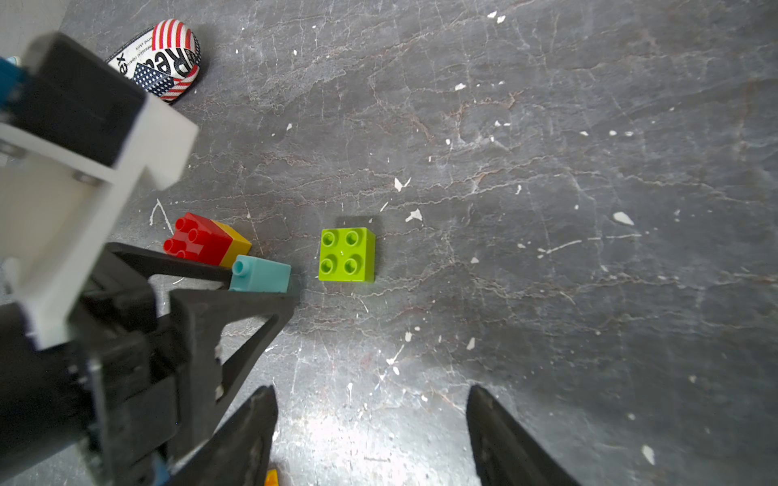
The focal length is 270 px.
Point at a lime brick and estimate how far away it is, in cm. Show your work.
Location: (347, 254)
Opposite edges: (346, 281), (348, 228)
Apparent size = sqrt((348 - 346)**2 + (281 - 228)**2) = 53 px
True size ~ 3.1 cm
Depth = focal length * true size / apparent size = 270 * 3.1 / 53 = 15.8 cm
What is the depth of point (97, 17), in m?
0.377
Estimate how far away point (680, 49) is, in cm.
15.2
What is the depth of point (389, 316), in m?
0.174
